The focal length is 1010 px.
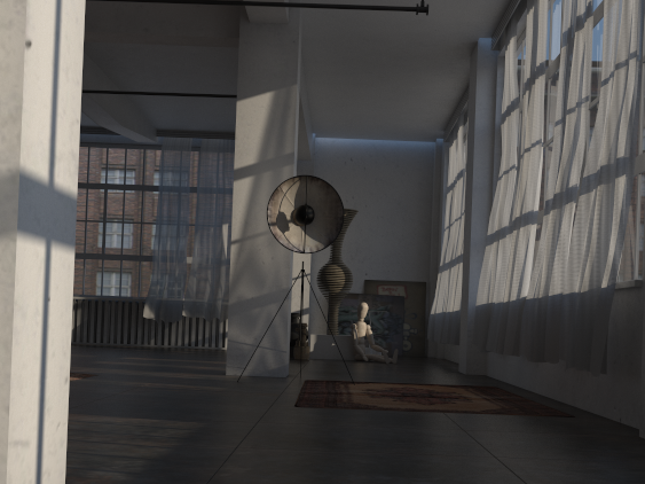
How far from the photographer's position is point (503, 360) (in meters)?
10.6

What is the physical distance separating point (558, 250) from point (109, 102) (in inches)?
365

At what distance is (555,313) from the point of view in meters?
7.32

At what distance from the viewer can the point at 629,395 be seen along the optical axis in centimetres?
597

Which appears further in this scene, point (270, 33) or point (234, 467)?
point (270, 33)

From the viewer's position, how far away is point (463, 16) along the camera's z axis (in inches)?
446

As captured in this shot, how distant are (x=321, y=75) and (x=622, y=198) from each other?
8651 millimetres

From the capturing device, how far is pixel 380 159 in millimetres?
19033

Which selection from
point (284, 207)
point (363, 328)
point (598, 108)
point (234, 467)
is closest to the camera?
point (234, 467)

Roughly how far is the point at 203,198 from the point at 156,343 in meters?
2.78

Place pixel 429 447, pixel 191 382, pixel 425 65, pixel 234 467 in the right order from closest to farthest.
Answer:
pixel 234 467
pixel 429 447
pixel 191 382
pixel 425 65

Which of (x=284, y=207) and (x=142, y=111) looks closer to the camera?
(x=284, y=207)

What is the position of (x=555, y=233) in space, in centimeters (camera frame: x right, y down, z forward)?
(176, -6, 767)

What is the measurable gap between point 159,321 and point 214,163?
3.08 meters

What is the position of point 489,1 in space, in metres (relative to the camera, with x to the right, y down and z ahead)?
(1.75, -2.50, 10.77)

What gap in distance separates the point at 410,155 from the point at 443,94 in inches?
158

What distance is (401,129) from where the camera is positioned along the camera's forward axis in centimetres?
1779

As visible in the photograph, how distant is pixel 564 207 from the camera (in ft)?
24.6

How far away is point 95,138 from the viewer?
19.2 m

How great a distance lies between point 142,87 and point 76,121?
13554 mm

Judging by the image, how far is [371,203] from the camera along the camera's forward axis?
62.2ft

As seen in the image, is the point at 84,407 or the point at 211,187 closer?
the point at 84,407

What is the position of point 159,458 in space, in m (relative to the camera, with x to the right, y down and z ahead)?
(-0.62, 0.83, 3.87)
